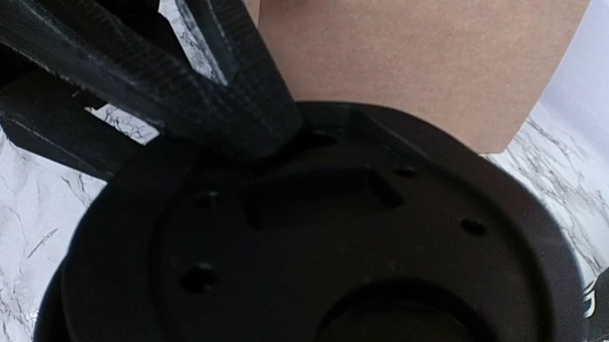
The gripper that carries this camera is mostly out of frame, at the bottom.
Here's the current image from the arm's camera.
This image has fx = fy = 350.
Q1. need to line up on the brown paper bag near (442, 22), how much each way
Answer in cm.
A1. right 10.3 cm, then up 8.2 cm

